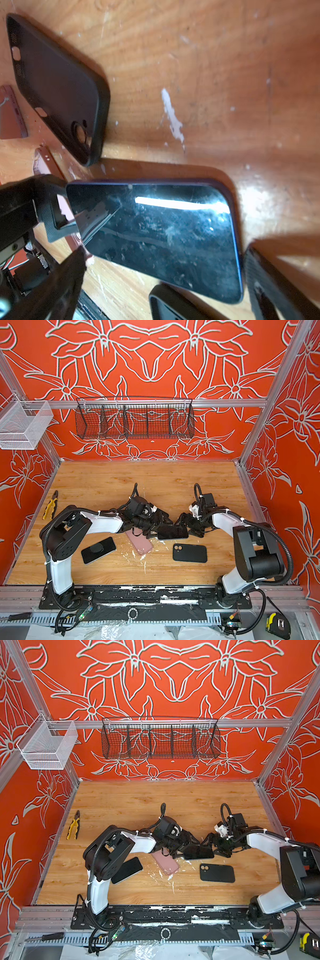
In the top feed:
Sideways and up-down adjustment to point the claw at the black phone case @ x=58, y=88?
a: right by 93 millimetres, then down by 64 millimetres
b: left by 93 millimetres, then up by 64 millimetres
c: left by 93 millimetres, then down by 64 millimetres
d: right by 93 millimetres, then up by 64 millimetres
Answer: b
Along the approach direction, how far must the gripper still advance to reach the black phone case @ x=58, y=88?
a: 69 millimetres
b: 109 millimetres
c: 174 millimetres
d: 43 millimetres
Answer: b
